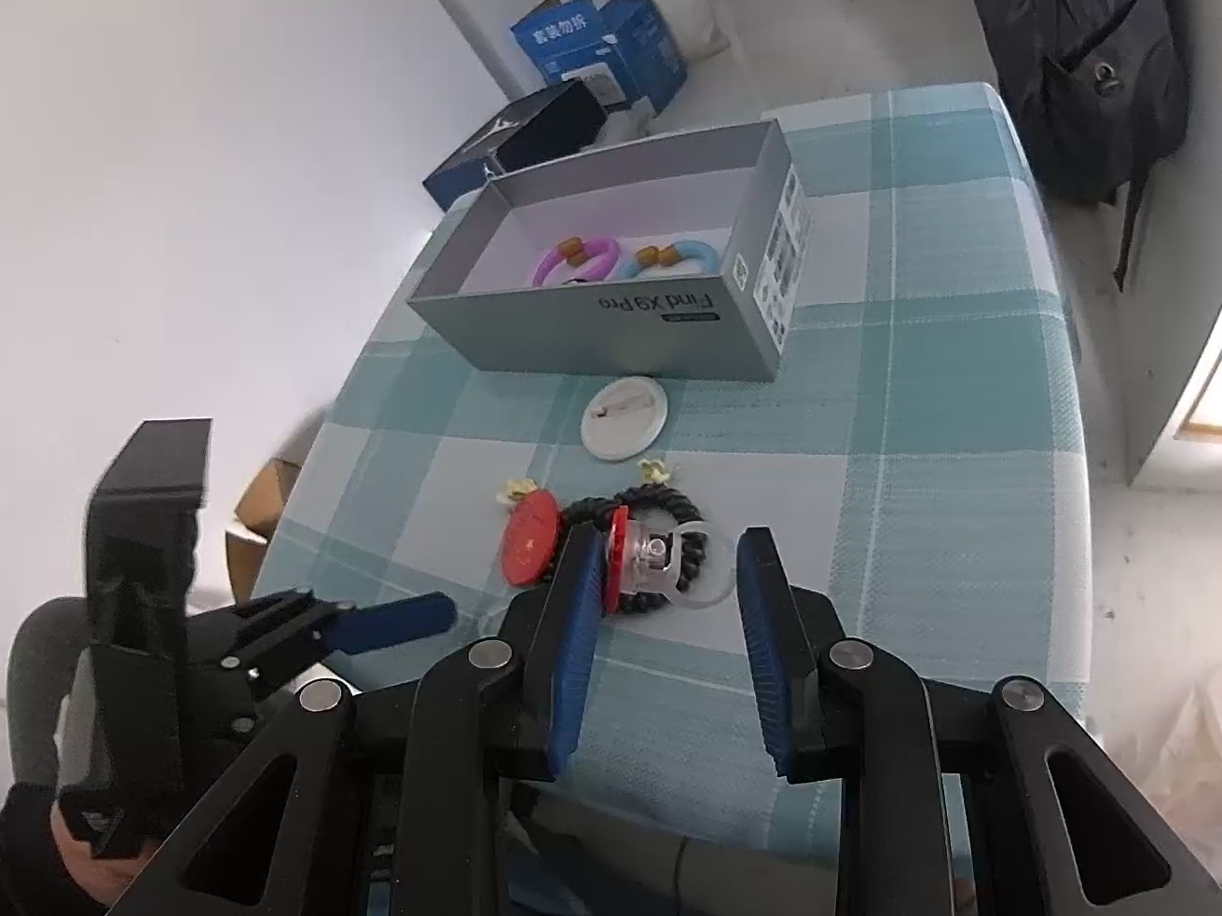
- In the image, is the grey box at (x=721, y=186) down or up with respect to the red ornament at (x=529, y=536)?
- Up
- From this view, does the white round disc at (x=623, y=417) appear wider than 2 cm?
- Yes
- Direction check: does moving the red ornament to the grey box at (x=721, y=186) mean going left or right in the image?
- Right
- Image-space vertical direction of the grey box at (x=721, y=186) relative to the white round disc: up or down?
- Up
